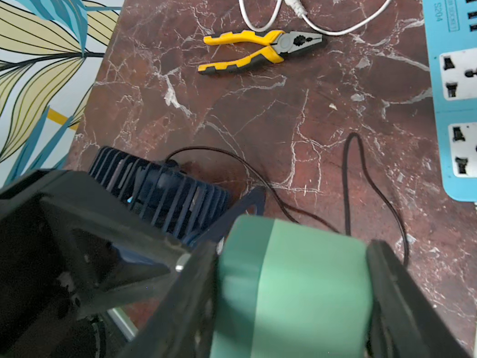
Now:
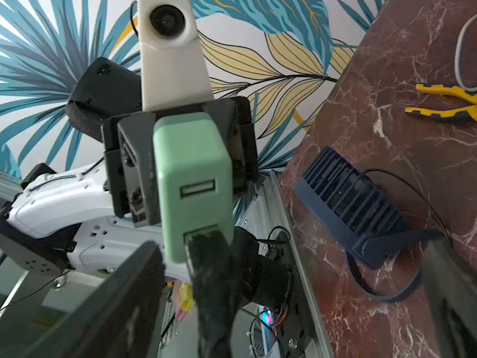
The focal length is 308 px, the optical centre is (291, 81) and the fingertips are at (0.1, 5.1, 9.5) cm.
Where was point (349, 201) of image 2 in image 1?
[156, 206]
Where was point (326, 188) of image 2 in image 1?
[120, 198]
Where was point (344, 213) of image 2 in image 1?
[153, 222]
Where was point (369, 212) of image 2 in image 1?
[185, 207]
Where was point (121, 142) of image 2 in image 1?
out of view
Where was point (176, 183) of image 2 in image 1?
out of view
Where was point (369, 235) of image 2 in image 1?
[192, 235]
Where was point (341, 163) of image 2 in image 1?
[132, 163]
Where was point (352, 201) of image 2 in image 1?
[159, 204]
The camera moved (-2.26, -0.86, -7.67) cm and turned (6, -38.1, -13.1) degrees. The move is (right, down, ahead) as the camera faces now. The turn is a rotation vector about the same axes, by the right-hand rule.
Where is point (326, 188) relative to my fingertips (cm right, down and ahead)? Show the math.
Match in image 1: (120, 198)
Lens distortion: small, but non-square pixels can throw off triangulation
Depth ~ 33.3 cm
Right of the camera ~ 3.9 cm
Down from the camera ~ 10.8 cm
Offset = (right, down, depth) - fingertips = (3.9, 10.8, 33.3) - (0.1, 5.1, 9.5) = (3.8, 5.7, 23.8) cm
Between the fingers? no
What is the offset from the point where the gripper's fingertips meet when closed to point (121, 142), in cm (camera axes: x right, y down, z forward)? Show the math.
Match in image 1: out of view, so can't triangulate
Depth ~ 18.9 cm
Right of the camera ~ -10.4 cm
Down from the camera ~ 3.5 cm
Offset = (right, down, depth) - fingertips = (-10.4, 3.5, 18.9) - (0.1, 5.1, 9.5) = (-10.5, -1.6, 9.4) cm
Between the fingers? no
